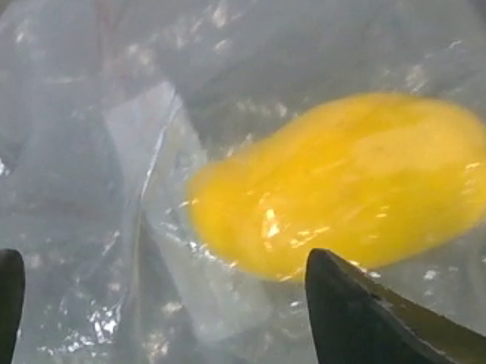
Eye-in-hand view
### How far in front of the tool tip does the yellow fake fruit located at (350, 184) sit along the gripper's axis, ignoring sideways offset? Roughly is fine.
6 centimetres

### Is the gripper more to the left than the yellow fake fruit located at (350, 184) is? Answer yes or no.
yes

